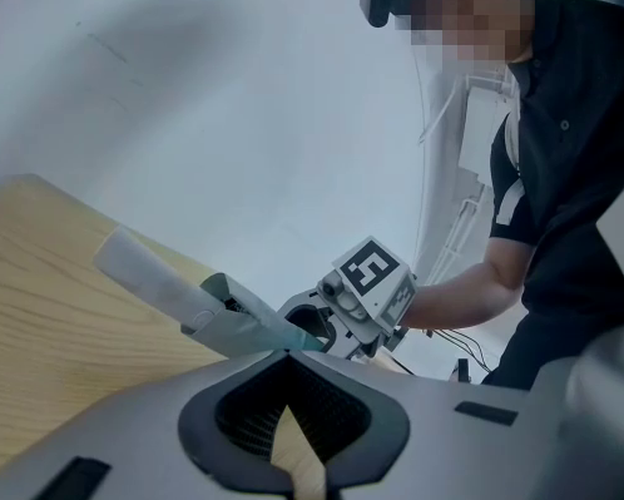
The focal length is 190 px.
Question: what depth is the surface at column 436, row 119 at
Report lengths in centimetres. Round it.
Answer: Approximately 116 cm

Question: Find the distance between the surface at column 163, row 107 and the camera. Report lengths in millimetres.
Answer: Approximately 242 mm

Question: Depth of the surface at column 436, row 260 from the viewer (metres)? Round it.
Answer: Approximately 3.72 m

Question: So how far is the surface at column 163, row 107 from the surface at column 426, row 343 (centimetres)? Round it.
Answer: Approximately 650 cm

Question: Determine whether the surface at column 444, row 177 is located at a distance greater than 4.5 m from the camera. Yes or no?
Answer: No

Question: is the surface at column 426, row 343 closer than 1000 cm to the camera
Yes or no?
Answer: Yes

